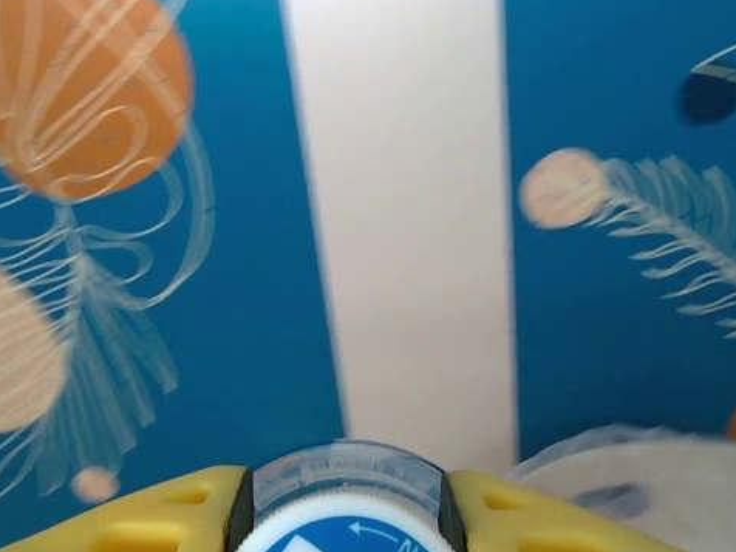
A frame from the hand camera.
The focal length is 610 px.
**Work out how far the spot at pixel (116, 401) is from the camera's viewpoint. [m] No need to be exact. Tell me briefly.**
It's roughly 0.47 m from the lens.

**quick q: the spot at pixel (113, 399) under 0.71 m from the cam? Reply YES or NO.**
YES

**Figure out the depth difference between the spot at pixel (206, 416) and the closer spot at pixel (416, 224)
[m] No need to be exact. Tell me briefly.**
By about 0.07 m.

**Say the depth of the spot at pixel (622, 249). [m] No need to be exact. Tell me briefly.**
Approximately 0.39 m.

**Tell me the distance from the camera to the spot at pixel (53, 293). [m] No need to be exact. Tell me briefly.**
About 0.44 m from the camera.

